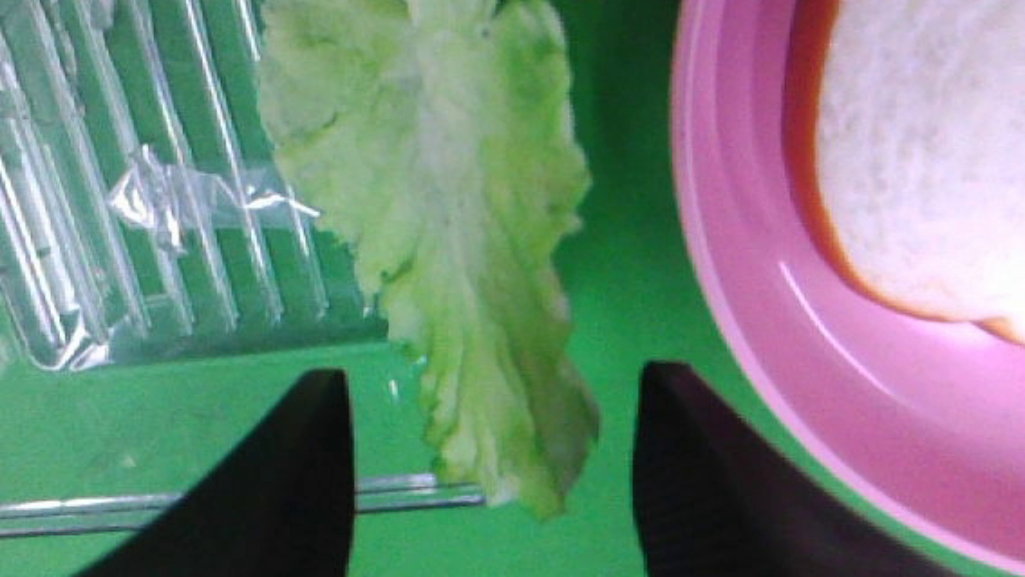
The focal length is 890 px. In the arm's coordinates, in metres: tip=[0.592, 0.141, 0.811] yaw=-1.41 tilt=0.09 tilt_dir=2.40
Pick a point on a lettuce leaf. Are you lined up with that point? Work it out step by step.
Lettuce leaf: at (373, 62)
Where the gripper would land: (508, 196)
Error right in the picture ≈ -0.026 m
Error up in the picture ≈ 0.032 m
Picture right, in the arm's axes = (cos(yaw), sin(yaw)) = (cos(-1.41), sin(-1.41)) = (0.160, -0.987)
Picture up, in the arm's axes = (-sin(yaw), cos(yaw)) = (0.987, 0.160)
Move = error right × picture right + error up × picture up = -0.026 × (0.160, -0.987) + 0.032 × (0.987, 0.160) = (0.027, 0.031) m
Goal = tip + move = (0.592, 0.141) + (0.027, 0.031) = (0.619, 0.172) m
Length of the move = √(0.027² + 0.031²) = 0.041 m
Lined up (within 0.02 m)? 0.041 ≥ 0.02, so no
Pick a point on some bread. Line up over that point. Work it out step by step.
Bread: at (928, 104)
Where the gripper would land: (508, 196)
Error right in the picture ≈ 0.072 m
Error up in the picture ≈ 0.032 m
Picture right, in the arm's axes = (cos(yaw), sin(yaw)) = (cos(-1.41), sin(-1.41)) = (0.160, -0.987)
Picture up, in the arm's axes = (-sin(yaw), cos(yaw)) = (0.987, 0.160)
Move = error right × picture right + error up × picture up = 0.072 × (0.160, -0.987) + 0.032 × (0.987, 0.160) = (0.043, -0.066) m
Goal = tip + move = (0.592, 0.141) + (0.043, -0.066) = (0.635, 0.075) m
Length of the move = √(0.043² + (-0.066)²) = 0.079 m
Lined up before the move (within 0.02 m)? 0.079 ≥ 0.02, so no
